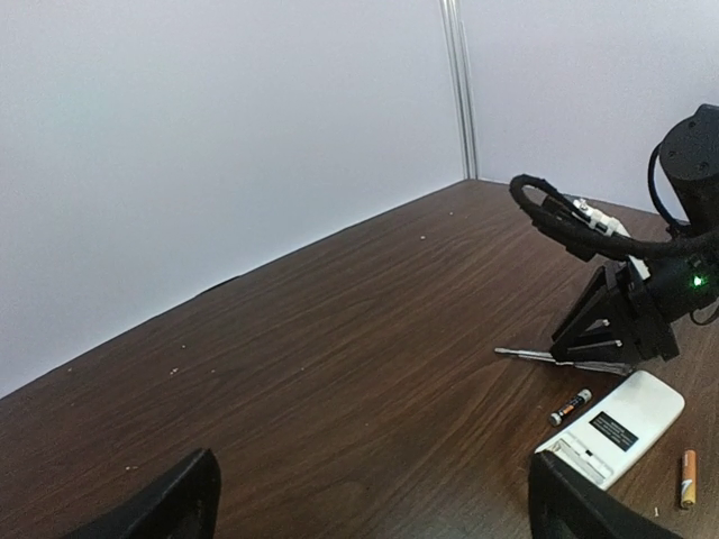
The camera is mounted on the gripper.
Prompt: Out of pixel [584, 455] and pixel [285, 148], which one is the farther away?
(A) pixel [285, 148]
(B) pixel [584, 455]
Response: A

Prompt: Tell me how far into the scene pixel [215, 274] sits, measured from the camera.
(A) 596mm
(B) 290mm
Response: A

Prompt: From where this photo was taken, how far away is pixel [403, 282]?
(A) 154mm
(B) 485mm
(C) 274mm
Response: B

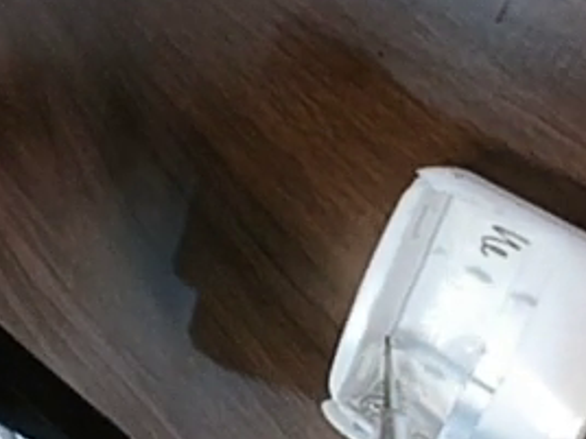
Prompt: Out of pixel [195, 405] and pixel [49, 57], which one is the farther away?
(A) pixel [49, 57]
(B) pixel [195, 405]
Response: A

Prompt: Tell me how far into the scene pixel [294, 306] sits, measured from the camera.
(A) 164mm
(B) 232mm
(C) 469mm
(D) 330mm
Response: A

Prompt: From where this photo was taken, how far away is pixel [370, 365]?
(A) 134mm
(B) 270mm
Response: A

